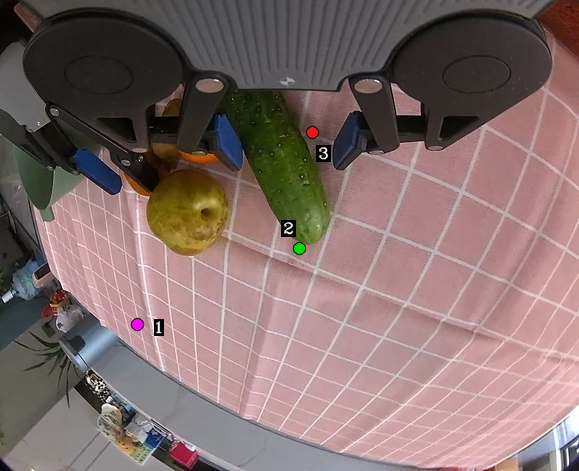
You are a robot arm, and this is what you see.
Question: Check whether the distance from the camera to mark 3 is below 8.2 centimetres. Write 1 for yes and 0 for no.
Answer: 0

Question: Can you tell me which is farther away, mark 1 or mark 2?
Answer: Mark 1

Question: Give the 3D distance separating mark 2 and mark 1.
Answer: 33.0 centimetres

